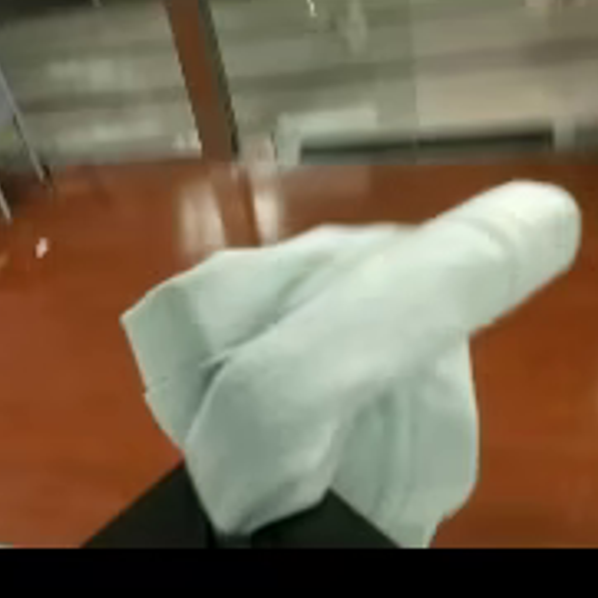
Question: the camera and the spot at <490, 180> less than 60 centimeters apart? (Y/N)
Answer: N

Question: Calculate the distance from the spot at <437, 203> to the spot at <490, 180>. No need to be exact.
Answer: About 10 centimeters.

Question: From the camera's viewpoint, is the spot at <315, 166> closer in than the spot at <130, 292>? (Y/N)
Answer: N

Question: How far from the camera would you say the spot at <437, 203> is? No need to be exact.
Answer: I'd say 119 centimeters.

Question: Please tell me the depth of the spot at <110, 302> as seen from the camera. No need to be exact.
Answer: 113 centimeters.

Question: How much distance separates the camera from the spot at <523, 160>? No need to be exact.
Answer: The depth is 124 centimeters.

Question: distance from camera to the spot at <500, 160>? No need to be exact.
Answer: Around 125 centimeters.

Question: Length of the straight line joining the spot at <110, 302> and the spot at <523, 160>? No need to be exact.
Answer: They're about 68 centimeters apart.

